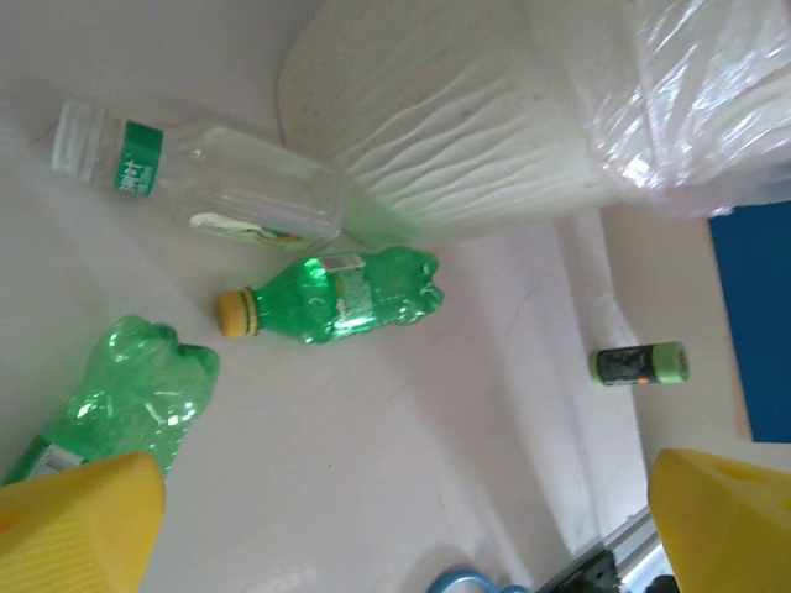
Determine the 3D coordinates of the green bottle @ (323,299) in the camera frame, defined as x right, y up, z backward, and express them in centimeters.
(-4.7, -0.2, -31.3)
